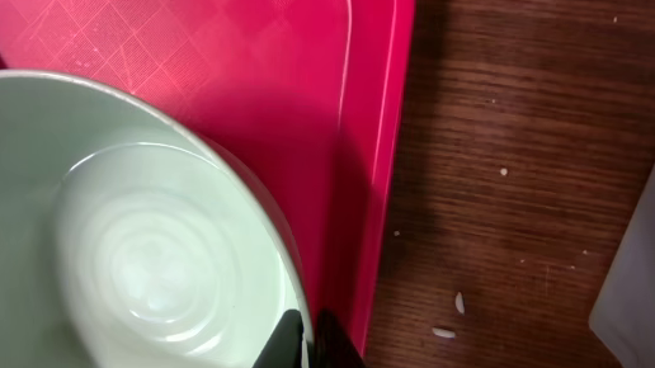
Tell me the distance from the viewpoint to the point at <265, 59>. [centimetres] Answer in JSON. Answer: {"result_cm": 11.4}
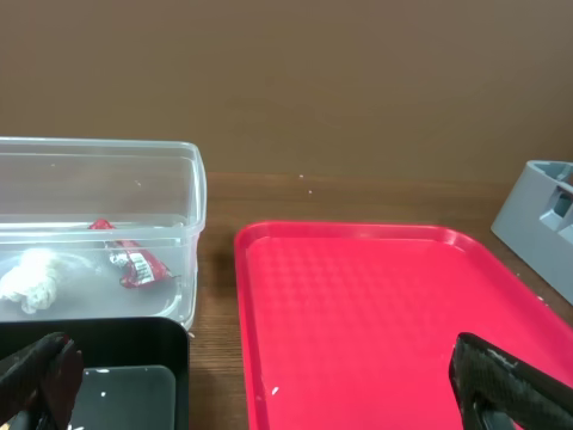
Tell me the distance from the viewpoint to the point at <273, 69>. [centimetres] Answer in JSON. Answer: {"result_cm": 54.2}
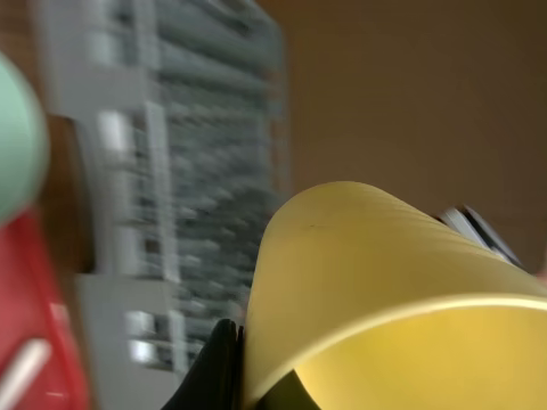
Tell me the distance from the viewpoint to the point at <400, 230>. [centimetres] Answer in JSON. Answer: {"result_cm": 8.5}
